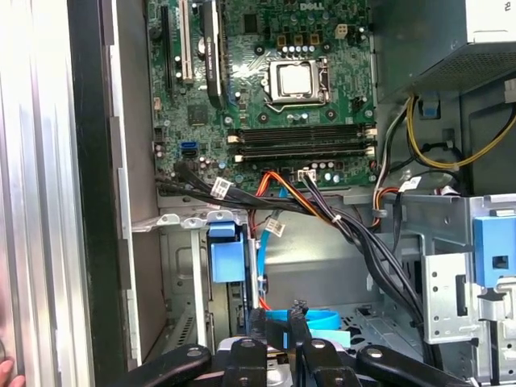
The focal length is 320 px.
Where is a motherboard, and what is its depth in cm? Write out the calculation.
Pixel: (262, 84)
Endpoints: (152, 95), (372, 95)
Size in the image = 372 − 152 = 220 px
True size ≈ 24.4 cm
Distance from the camera = focal length × true size ÷ size in the image = 320 × 24.4 ÷ 220 = 35.5 cm
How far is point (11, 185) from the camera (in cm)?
36.0
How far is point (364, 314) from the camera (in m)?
0.36
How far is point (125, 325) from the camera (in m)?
0.20
